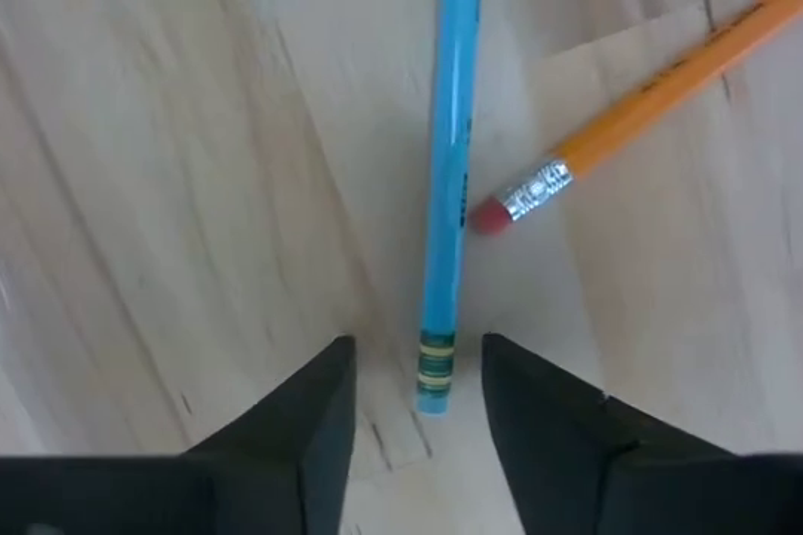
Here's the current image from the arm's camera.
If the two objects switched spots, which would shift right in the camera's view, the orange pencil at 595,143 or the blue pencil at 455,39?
The blue pencil
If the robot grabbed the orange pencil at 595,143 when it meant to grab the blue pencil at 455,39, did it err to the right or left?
Right
